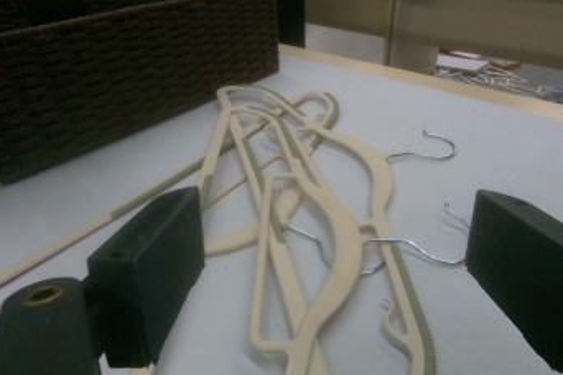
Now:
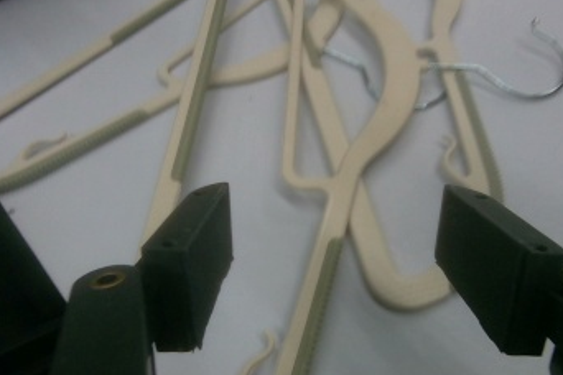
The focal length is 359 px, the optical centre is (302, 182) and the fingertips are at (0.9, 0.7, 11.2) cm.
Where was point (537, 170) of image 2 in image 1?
[462, 327]
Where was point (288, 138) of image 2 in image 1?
[256, 304]
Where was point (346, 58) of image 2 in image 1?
[305, 232]
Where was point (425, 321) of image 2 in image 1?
out of view
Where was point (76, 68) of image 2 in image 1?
[77, 240]
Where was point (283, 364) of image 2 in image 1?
out of view
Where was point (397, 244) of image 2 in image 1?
out of view
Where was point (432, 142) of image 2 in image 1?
[375, 304]
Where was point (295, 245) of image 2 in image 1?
out of view
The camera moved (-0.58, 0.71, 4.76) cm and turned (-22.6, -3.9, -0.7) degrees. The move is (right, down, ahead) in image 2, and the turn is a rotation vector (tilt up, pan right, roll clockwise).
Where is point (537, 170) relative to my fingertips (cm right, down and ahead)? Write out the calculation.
In image 1: (462, 327)
Lens distortion: small
Corrected for the turn = (462, 327) rotated by (22.6, 3.9, 0.7) degrees = (478, 182)
Disparity in x = 478 - 537 = -59 px
Pixels from centre = 478 - 302 = 176 px
Depth = (focal length * move right - pixels from centre * move ahead) / disparity = (359 * (-0.58) - 176 * 4.76) / (-59) = (-208.22 - 837.76) / (-59) = -1045.98 / (-59) = 17.7 cm
Right of the camera = (x - centre x) * depth / focal length = (537 - 302) * 17.7 / 359 = 11.6 cm
Down from the camera = (y - centre y) * depth / focal length = (170 - 182) * 17.7 / 359 = -0.6 cm
Offset = (right, down, depth) - fingertips = (11.6, -0.6, 17.7) - (0.9, 0.7, 11.2) = (10.7, -1.3, 6.5) cm
If I closed now, would that point be between the fingertips? no
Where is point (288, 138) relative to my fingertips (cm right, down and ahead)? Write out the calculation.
In image 1: (256, 304)
Lens distortion: small
Corrected for the turn = (256, 304) rotated by (22.6, 3.9, 0.7) degrees = (282, 157)
Disparity in y = 157 - 138 = 19 px
Pixels from centre = 157 - 182 = -25 px
Depth = (focal length * move down - pixels from centre * move ahead) / disparity = (359 * 0.71 - (-25) * 4.76) / 19 = (254.89 - (-119)) / 19 = 373.89 / 19 = 19.7 cm
Right of the camera = (x - centre x) * depth / focal length = (288 - 302) * 19.7 / 359 = -0.8 cm
Down from the camera = (y - centre y) * depth / focal length = (138 - 182) * 19.7 / 359 = -2.4 cm
Offset = (right, down, depth) - fingertips = (-0.8, -2.4, 19.7) - (0.9, 0.7, 11.2) = (-1.7, -3.1, 8.5) cm
If I closed now, would that point be between the fingertips? no
